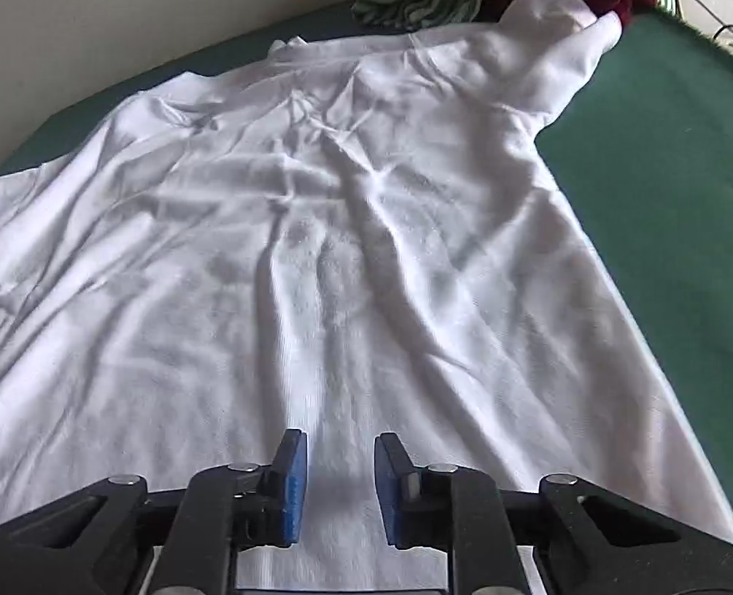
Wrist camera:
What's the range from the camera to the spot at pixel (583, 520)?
0.074 m
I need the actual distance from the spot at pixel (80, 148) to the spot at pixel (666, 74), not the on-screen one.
0.498 m
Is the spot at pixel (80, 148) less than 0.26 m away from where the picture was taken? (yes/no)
No
